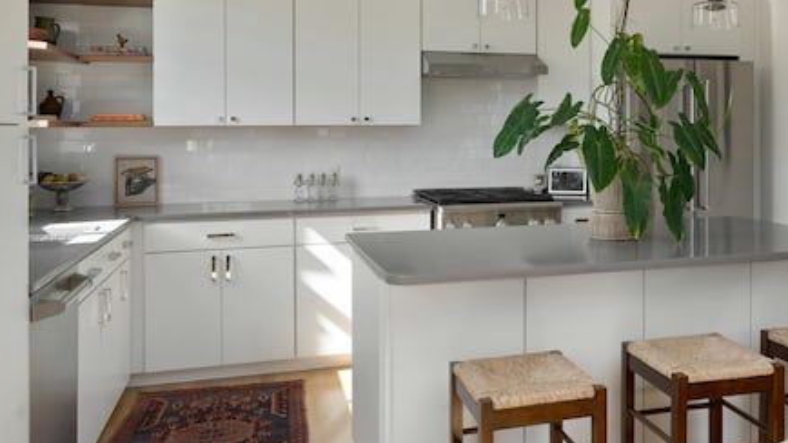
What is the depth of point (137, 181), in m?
4.234
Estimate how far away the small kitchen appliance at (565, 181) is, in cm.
472.7
